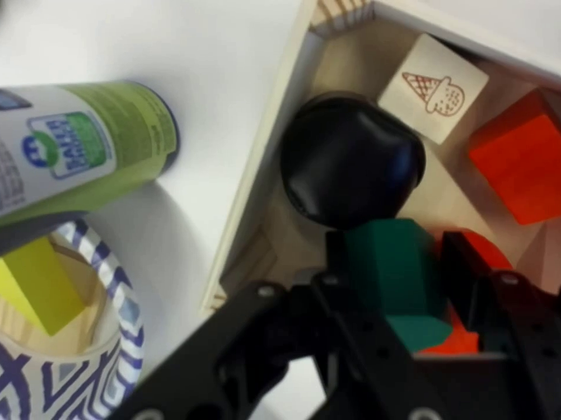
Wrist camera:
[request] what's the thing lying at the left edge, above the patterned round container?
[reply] a cylindrical can with a printed label
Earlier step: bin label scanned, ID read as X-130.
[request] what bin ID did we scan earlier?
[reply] X-130
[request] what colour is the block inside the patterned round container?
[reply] yellow
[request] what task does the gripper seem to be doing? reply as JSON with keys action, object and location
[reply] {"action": "picking or placing", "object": "green block", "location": "open wooden box"}
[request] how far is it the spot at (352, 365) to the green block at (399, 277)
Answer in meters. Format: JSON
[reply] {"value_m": 0.066}
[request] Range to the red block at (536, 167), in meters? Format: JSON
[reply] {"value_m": 0.155}
